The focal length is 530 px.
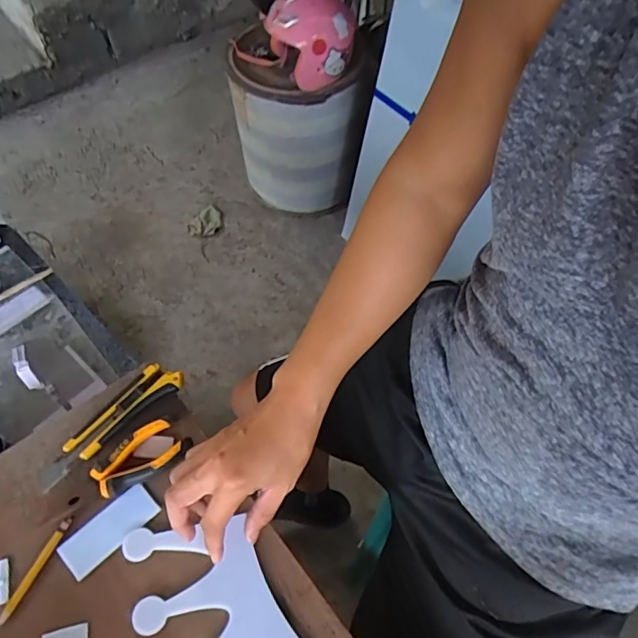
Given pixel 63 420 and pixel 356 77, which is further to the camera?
pixel 356 77

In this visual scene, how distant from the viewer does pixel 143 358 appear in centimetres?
145.3

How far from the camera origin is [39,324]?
2.091ft

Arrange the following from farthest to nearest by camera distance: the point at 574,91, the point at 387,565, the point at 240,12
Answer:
1. the point at 240,12
2. the point at 387,565
3. the point at 574,91

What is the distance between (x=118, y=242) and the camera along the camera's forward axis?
1.741m

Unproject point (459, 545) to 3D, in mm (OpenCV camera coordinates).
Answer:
(132, 213, 486)

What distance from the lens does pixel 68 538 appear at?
51.0 centimetres

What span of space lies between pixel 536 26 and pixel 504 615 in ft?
1.529

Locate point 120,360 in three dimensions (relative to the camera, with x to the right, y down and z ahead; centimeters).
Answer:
(-31.1, 6.6, 83.9)

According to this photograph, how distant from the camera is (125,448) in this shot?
53.9cm

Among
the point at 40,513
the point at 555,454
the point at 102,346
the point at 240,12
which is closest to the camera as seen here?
the point at 555,454

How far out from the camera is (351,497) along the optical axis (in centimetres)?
121.9

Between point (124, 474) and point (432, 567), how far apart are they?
1.043 feet

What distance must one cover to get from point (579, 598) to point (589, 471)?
0.591 feet

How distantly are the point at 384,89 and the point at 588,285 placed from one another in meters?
1.218

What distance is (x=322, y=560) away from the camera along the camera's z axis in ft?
3.870

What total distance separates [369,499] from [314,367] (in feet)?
2.828

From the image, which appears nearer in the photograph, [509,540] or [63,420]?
[509,540]

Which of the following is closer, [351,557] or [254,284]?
[351,557]

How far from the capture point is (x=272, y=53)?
1525 millimetres

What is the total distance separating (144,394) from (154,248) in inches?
47.31

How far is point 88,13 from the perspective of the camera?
6.588 feet

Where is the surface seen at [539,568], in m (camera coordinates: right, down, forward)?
(0.193, 0.218, 0.448)
